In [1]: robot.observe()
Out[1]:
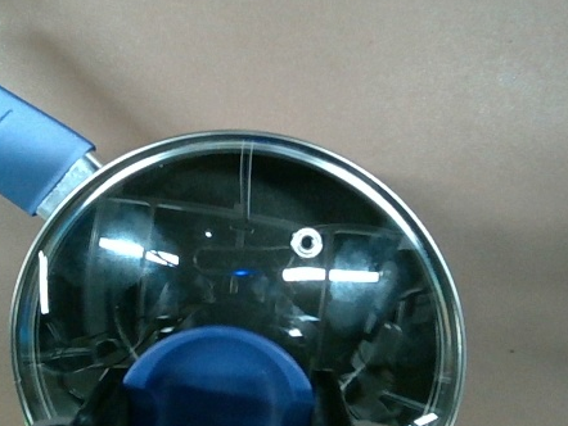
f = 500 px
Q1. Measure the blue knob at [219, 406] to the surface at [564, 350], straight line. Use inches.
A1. Roughly 8.7 inches

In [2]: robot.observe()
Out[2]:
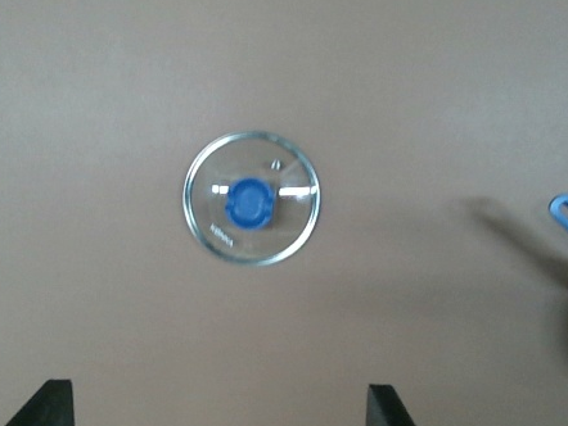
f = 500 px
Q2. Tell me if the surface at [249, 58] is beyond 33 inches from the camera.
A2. No

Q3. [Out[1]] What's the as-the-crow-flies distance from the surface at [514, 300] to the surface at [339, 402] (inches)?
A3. Roughly 7.0 inches

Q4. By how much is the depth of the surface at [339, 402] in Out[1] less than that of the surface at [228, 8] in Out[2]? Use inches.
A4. 18.8 inches

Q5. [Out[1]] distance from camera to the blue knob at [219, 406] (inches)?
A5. Roughly 5.7 inches

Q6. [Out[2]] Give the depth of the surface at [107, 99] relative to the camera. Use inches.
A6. Roughly 24.3 inches

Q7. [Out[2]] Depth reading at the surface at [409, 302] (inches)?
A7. Roughly 26.0 inches

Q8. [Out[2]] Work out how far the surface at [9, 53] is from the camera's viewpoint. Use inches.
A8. Roughly 23.8 inches

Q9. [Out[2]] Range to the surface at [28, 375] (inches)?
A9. Roughly 25.5 inches

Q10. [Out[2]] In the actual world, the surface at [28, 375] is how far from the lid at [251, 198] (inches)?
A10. Roughly 15.6 inches

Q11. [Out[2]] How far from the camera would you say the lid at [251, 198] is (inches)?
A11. Roughly 22.7 inches

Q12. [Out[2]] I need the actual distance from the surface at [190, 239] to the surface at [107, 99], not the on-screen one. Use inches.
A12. Roughly 8.1 inches

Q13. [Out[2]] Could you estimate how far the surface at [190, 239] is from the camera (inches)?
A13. Roughly 25.2 inches

